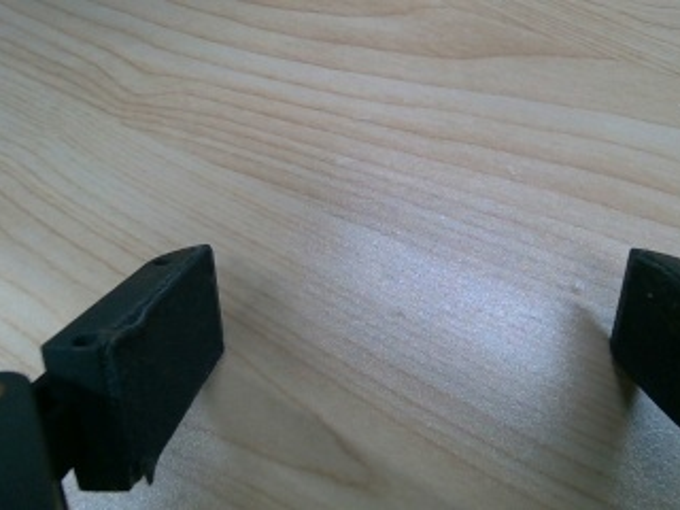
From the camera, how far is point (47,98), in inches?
Close to 5 in.
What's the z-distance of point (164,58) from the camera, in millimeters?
About 143 mm from the camera.
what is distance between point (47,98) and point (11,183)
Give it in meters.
Roughly 0.03 m in a straight line.
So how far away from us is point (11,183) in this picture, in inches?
I'd estimate 5 in.
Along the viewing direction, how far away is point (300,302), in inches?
That's 4 in.
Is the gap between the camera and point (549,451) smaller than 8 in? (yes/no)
yes
